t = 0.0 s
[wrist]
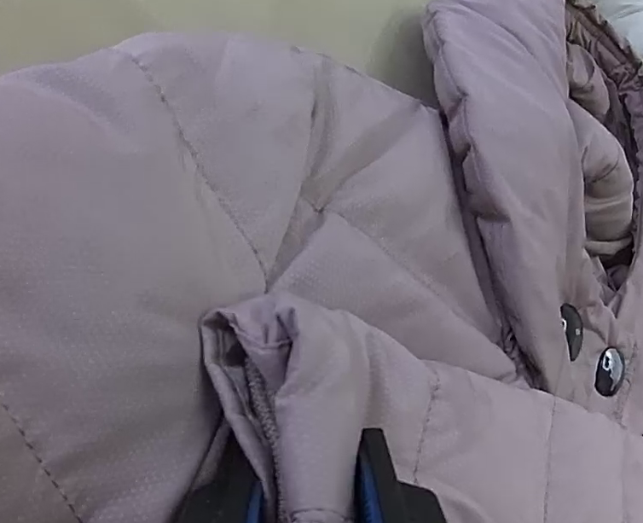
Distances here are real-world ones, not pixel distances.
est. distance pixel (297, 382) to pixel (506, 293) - 10.5 centimetres
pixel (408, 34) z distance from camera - 26.3 centimetres
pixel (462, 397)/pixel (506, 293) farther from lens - pixel (506, 293)
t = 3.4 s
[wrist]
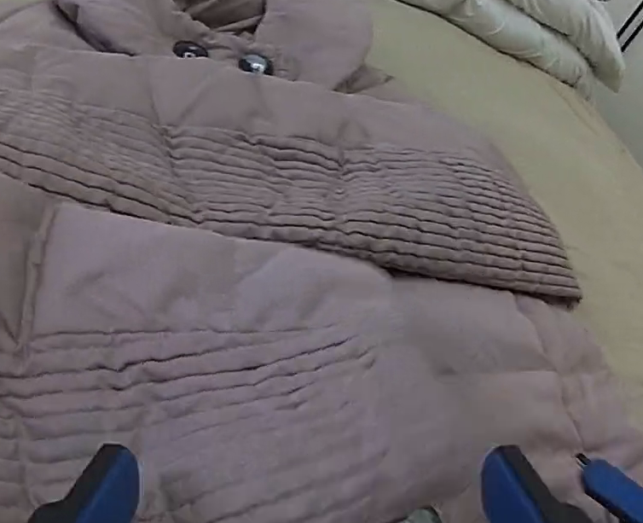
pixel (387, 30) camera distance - 70.2 centimetres
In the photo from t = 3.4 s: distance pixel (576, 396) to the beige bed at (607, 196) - 52.1 centimetres
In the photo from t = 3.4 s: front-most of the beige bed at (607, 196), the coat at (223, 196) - the coat
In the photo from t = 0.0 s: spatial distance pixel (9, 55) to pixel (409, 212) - 12.5 centimetres
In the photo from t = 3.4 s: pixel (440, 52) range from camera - 75.5 centimetres
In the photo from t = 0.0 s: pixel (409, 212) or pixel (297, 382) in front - pixel (297, 382)
